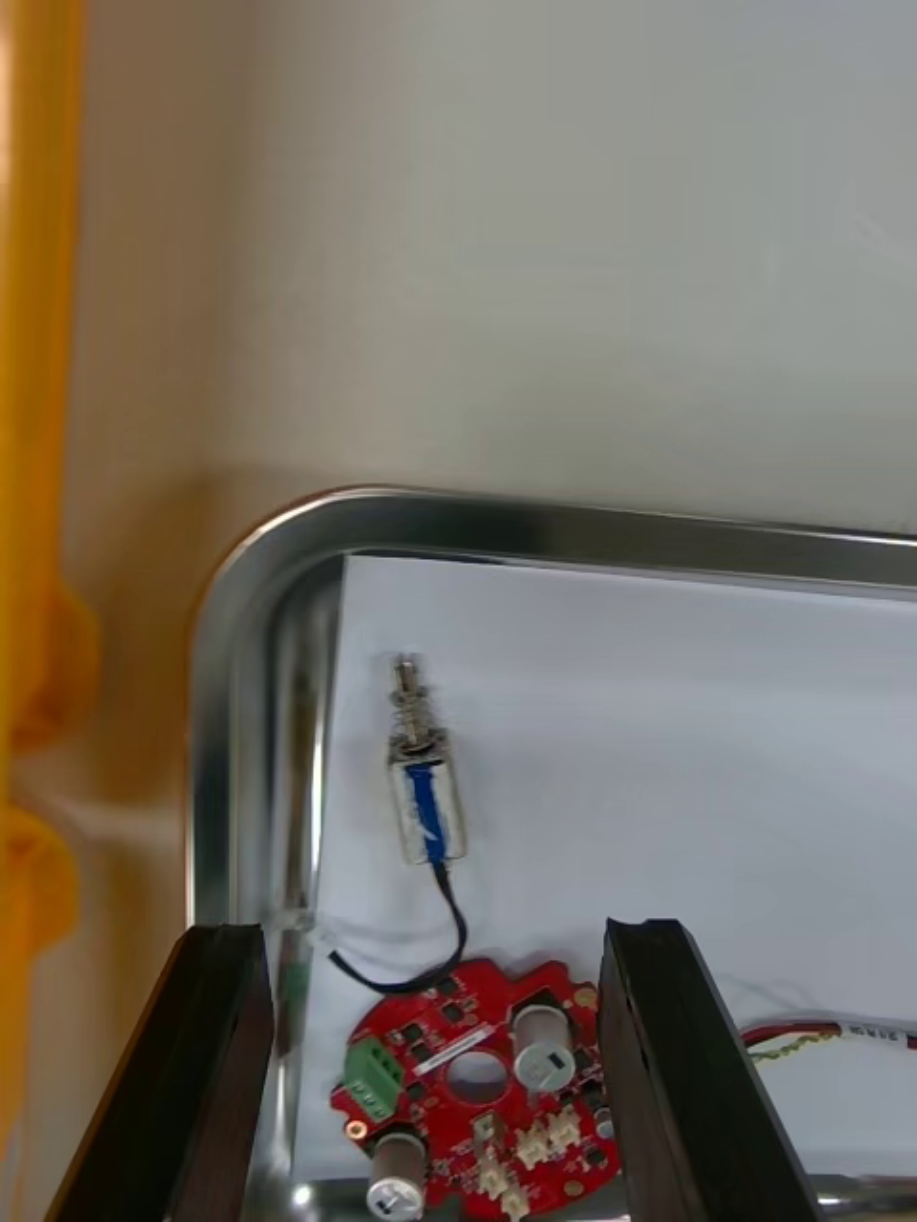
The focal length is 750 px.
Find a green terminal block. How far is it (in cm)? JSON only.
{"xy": [371, 1075], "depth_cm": 21.5}
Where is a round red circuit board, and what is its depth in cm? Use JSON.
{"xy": [476, 1003], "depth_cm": 21.6}
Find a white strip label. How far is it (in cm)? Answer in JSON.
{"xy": [478, 1033], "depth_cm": 21.7}
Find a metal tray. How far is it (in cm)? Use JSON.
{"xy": [262, 652], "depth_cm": 16.1}
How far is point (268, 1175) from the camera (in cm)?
22.9
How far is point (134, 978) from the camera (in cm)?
20.8
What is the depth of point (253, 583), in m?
0.146
